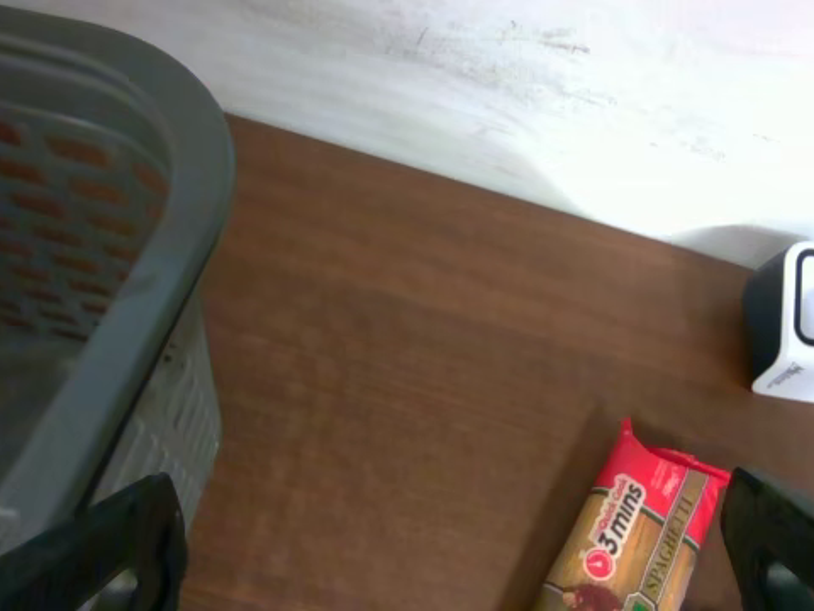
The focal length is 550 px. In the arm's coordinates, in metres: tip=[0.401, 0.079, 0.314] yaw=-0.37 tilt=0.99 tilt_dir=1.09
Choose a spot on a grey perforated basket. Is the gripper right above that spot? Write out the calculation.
Grey perforated basket: pixel (72, 145)
Spot straight below the gripper: (371, 595)
Gap right in the picture ≈ -0.149 m
Gap up in the picture ≈ 0.155 m
Picture right, in the arm's axes = (cos(yaw), sin(yaw)) = (cos(-0.37), sin(-0.37)) = (0.932, -0.362)
Picture up, in the arm's axes = (-sin(yaw), cos(yaw)) = (0.362, 0.932)
Move = gap right * picture right + gap up * picture up = -0.149 * (0.932, -0.362) + 0.155 * (0.362, 0.932) = (-0.083, 0.198) m
Goal = tip + move = (0.401, 0.079) + (-0.083, 0.198) = (0.318, 0.277) m
Distance to move = sqrt((-0.083)^2 + 0.198^2) = 0.215 m
Lined up (within 0.02 m)? 0.215 >= 0.02, so no
